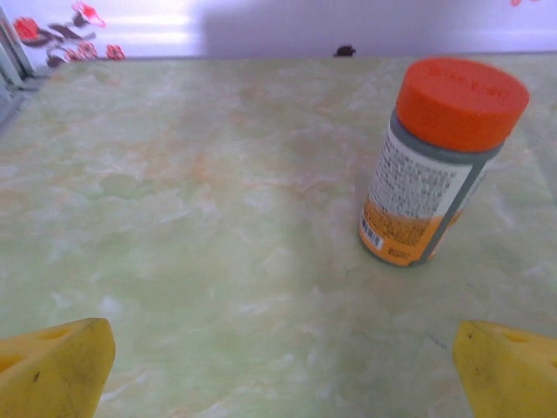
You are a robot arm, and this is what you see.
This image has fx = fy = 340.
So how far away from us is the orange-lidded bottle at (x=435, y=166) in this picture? Approximately 15.2 cm
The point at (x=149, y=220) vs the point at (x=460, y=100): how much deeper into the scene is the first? Approximately 9.8 cm
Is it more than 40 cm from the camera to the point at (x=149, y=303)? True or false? False
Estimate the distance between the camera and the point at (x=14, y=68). Approximately 39.4 cm
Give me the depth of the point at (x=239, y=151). Approximately 29.1 cm
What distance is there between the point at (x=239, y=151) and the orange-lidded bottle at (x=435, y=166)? Approximately 17.5 cm
